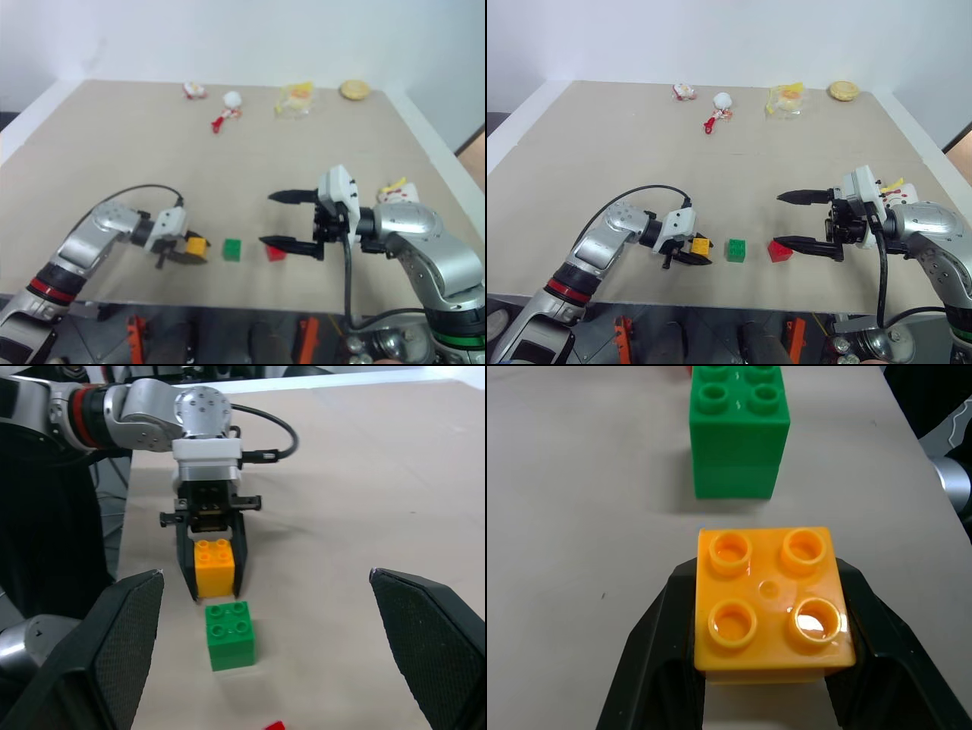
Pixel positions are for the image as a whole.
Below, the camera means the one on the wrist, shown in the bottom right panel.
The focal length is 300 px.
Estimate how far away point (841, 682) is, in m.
0.070
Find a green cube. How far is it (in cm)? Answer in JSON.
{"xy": [737, 432], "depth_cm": 9.3}
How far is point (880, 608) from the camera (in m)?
0.069
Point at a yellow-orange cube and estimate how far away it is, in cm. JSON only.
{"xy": [768, 600], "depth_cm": 6.8}
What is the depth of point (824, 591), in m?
0.069
